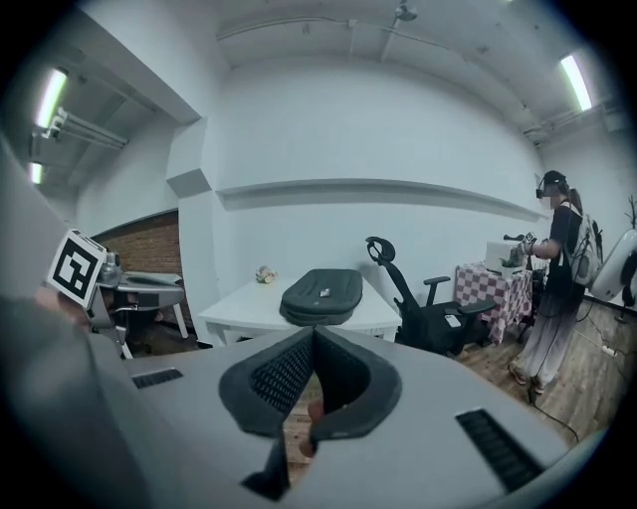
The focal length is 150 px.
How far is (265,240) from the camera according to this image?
126.0 centimetres

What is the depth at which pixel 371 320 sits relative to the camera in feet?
1.64

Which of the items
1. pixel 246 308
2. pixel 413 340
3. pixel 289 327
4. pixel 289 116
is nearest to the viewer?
pixel 289 327

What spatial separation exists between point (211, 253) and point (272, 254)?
0.51m

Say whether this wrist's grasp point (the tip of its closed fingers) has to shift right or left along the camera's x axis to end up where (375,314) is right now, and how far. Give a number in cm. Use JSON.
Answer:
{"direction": "right", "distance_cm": 23.6}

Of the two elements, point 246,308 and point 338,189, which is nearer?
point 246,308

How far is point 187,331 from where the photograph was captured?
1.37 meters

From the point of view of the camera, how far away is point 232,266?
50.50 inches

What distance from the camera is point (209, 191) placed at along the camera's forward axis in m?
1.04

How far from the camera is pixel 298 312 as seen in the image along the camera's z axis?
0.50 m

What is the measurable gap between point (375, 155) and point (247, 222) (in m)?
1.21

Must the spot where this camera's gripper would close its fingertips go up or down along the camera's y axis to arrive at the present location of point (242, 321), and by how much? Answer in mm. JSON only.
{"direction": "down", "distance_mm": 212}

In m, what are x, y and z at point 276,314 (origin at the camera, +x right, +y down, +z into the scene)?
(-0.160, 0.250, 0.565)

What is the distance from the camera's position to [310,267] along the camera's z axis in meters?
1.28

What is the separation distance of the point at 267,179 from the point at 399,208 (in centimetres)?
114.6

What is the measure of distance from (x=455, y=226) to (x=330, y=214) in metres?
1.33

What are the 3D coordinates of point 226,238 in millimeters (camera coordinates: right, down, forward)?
(-801, -124, 1228)

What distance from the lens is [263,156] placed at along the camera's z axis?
3.413 feet

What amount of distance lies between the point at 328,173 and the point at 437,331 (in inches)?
53.49

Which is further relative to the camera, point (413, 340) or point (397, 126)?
point (397, 126)

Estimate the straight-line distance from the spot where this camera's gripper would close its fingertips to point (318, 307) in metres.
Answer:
0.41

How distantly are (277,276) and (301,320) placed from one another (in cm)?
63.9

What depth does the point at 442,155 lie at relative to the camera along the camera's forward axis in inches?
40.41

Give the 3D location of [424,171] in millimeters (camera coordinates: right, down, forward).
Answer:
(931, -695, 1045)

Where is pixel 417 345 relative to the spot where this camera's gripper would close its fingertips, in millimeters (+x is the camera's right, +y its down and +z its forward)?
(645, 538, 650)

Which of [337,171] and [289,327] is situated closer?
[289,327]

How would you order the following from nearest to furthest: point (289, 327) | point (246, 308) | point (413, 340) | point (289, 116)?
point (289, 327)
point (246, 308)
point (413, 340)
point (289, 116)
